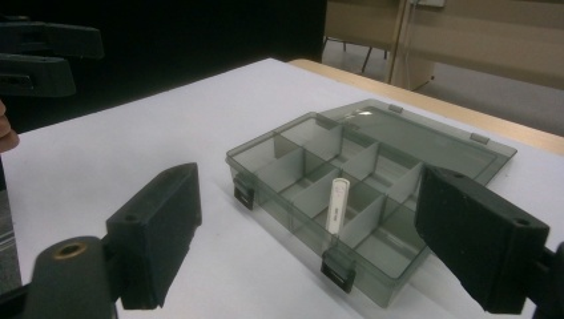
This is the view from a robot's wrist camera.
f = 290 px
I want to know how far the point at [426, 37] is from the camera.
1.51 meters
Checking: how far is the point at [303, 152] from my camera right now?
0.30 meters
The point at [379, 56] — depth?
2.54 meters
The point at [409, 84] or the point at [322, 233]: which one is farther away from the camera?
the point at [409, 84]
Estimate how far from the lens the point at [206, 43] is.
0.67 meters
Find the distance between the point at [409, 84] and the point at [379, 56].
0.84 meters
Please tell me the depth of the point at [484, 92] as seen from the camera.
1.91 meters
